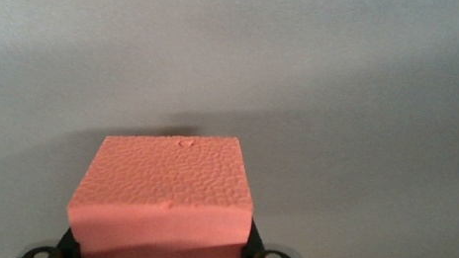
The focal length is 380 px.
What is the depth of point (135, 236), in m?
0.120
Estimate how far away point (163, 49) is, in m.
0.207
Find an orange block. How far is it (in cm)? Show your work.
Location: (160, 210)
Edges: (72, 229), (249, 229)
Span in the image = 249 - 72 = 177 px
Real span ≈ 5.6 cm
Distance from the camera = focal length × real span / span in the image = 380 × 5.6 / 177 = 12.0 cm
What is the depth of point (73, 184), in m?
0.221
